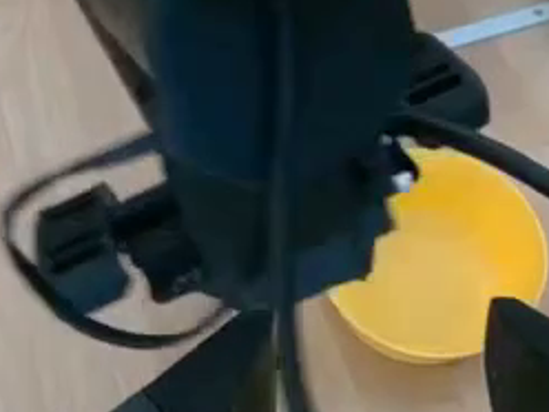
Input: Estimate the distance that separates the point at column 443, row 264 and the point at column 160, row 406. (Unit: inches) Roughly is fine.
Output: Around 14 in.
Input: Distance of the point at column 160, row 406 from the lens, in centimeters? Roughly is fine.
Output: Around 7 cm.
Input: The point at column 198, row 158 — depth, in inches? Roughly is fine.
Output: Around 6 in.
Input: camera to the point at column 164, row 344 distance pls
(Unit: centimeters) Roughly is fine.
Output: Around 37 cm.
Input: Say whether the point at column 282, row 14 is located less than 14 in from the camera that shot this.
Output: Yes.
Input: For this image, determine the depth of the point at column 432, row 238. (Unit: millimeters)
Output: Around 413 mm.
